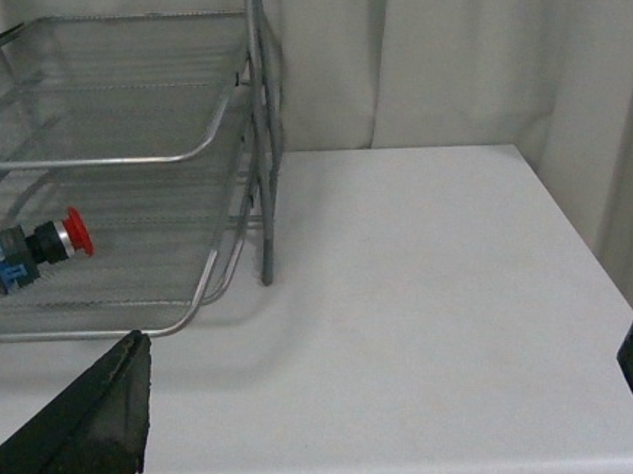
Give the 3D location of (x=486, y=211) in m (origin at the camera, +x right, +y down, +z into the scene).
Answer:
(0.185, -0.028, 0.629)

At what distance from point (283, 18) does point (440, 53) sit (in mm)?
190

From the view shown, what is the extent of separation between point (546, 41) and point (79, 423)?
2.298 feet

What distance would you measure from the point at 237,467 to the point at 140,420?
0.31 meters

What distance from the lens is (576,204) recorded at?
715 millimetres

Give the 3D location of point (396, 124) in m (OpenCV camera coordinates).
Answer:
(0.100, -0.142, 0.723)

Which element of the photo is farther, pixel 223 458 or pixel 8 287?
pixel 8 287

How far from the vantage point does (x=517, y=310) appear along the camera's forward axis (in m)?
0.50

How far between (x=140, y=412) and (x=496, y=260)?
50.3 cm

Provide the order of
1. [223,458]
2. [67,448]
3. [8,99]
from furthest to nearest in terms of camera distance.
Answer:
[8,99], [223,458], [67,448]

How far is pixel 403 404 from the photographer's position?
1.379 feet

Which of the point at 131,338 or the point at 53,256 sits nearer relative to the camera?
the point at 131,338

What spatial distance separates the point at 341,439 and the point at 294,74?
0.43 meters

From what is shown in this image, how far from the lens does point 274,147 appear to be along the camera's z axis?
0.65 meters

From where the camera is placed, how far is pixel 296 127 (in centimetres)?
71.8

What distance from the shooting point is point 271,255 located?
0.53 meters

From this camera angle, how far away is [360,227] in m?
0.61

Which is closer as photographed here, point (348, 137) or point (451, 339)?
point (451, 339)

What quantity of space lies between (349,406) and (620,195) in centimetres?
49.6

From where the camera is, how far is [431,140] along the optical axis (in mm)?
742

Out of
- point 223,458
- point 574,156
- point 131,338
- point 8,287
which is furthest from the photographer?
point 574,156

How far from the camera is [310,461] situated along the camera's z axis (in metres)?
0.39

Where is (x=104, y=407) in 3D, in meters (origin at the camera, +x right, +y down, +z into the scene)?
(-0.030, 0.024, 0.083)
